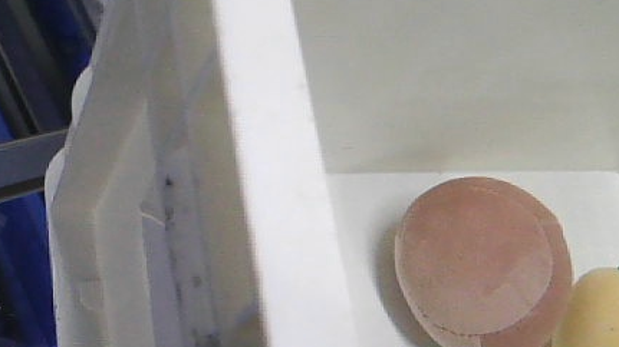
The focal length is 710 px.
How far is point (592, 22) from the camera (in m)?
0.271
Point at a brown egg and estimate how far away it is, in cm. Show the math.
Position in the image: (484, 267)
Edges: (396, 242), (568, 291)
Apparent size = √((568 − 396)² + (291 − 242)²) = 179 px
Physical size ≈ 8.4 cm
Distance from the camera = focal length × physical size ÷ apparent size = 710 × 8.4 ÷ 179 = 33.3 cm
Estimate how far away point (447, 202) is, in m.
0.344
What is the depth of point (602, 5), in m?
0.258
